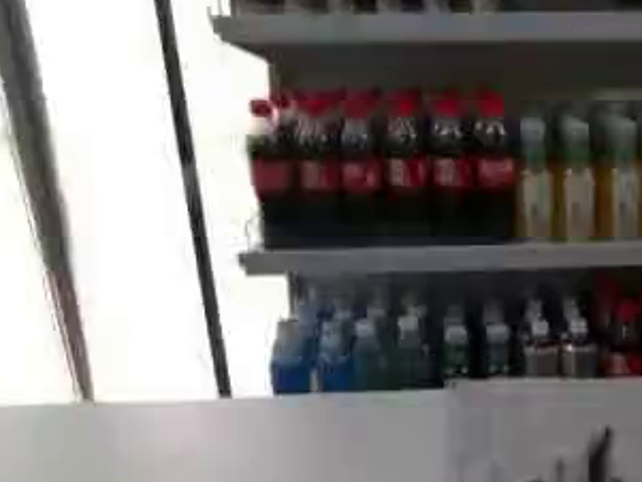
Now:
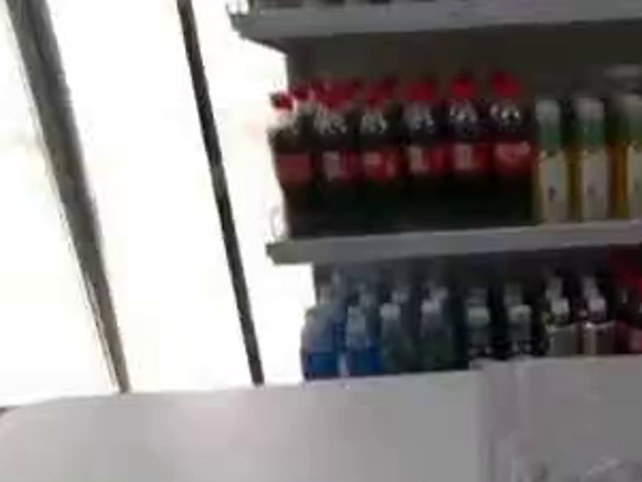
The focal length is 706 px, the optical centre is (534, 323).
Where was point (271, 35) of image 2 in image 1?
[253, 40]
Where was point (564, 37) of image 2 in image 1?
[552, 56]
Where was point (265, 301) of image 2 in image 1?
[236, 312]
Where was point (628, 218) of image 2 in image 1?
[611, 240]
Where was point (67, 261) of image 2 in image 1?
[31, 261]
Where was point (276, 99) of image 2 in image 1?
[255, 106]
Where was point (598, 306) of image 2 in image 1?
[579, 328]
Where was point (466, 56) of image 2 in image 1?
[452, 71]
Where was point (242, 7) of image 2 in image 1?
[223, 10]
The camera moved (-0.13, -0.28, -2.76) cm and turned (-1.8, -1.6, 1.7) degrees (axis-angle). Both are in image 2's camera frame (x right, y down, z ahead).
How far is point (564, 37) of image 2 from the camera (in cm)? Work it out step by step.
Match in image 1: (552, 56)
Lens distortion: small
Without the rotation = (552, 56) rotated by (1.8, 1.6, -1.7) degrees = (564, 29)
Disparity in y = 29 - 37 = -8 px, too small to triangulate
Depth by eye ~ 141.0 cm
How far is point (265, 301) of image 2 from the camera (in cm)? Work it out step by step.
Match in image 1: (236, 312)
Lens distortion: small
Without the rotation = (236, 312) rotated by (1.8, 1.6, -1.7) degrees = (258, 299)
Disparity in x = 258 - 265 = -7 px, too small to triangulate
Depth by eye ~ 185.5 cm
